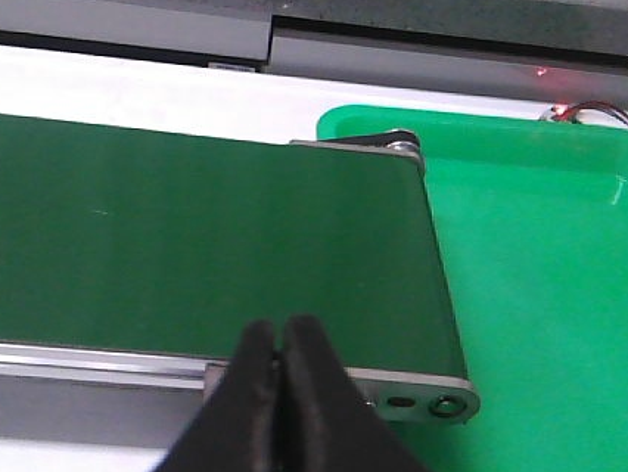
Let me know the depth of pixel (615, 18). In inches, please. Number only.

22.0

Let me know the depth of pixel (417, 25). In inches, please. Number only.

21.9

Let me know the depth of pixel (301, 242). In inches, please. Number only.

14.0

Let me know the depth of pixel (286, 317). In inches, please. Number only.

12.6

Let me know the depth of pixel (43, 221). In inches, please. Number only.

13.2

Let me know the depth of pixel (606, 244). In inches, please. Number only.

19.5

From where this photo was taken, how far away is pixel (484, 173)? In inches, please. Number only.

20.9

